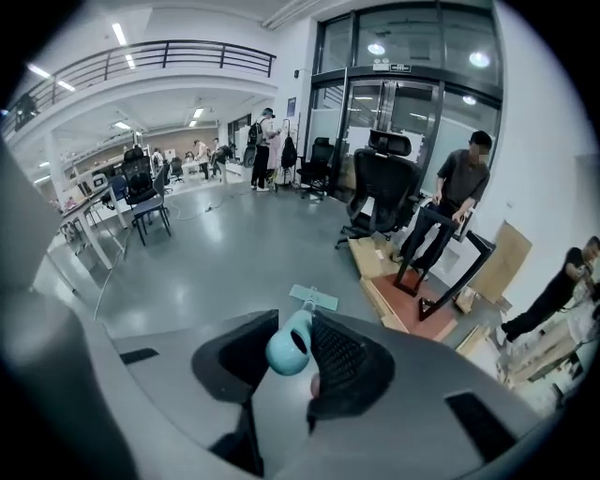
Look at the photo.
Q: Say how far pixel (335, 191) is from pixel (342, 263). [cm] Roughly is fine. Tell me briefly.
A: As the crow flies, pixel (335, 191) to pixel (342, 263) is 203 cm.
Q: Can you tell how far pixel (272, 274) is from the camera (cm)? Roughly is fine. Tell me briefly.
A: The estimated depth of pixel (272, 274) from the camera is 116 cm.
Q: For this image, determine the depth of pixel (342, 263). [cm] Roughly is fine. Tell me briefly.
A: The distance from the camera to pixel (342, 263) is 133 cm.
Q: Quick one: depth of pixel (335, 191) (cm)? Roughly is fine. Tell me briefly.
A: The estimated depth of pixel (335, 191) from the camera is 288 cm.
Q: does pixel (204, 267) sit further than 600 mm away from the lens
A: Yes
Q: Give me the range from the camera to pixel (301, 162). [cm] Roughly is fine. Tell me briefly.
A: Pixel (301, 162) lies at roughly 275 cm from the camera.
